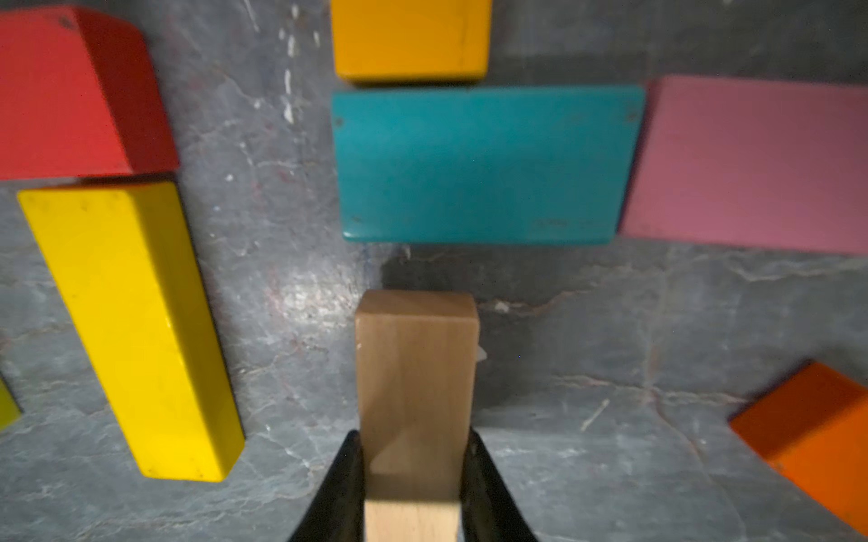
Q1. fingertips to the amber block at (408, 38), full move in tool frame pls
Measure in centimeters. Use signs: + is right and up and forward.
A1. (-0.3, +9.9, +0.6)

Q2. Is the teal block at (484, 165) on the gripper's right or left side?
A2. right

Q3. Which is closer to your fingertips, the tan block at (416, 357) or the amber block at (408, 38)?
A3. tan block

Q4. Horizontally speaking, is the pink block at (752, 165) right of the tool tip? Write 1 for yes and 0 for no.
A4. 1

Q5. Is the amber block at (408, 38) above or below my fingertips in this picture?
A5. above

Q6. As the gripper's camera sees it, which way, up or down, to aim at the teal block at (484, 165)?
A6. up

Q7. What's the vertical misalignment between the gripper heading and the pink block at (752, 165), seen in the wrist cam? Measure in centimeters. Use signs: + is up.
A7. +7.9

